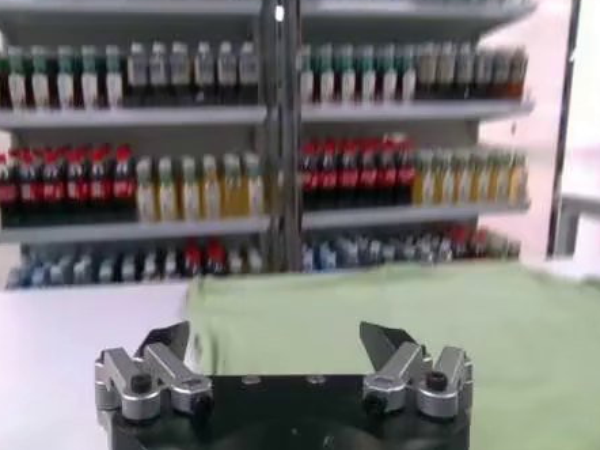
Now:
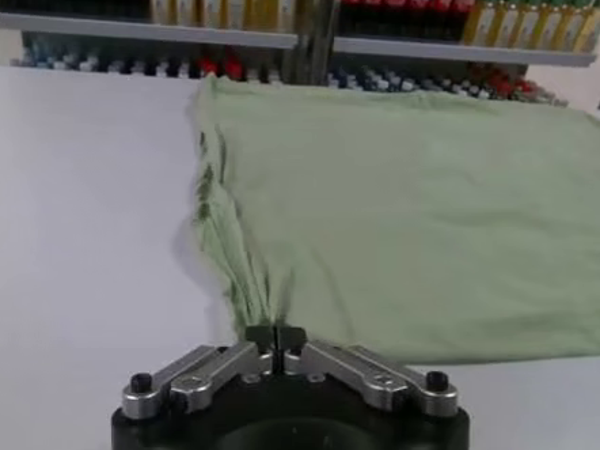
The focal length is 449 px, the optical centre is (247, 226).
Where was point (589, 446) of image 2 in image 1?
out of view
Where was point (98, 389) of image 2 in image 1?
out of view
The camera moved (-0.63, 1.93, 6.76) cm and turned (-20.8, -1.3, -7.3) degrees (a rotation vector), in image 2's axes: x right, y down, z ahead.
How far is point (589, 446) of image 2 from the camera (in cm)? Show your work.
Match in image 1: out of view, so can't triangulate
Estimated depth ≈ 19.8 cm
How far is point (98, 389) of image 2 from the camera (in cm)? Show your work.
Match in image 1: out of view, so can't triangulate
Estimated depth ≈ 20.0 cm
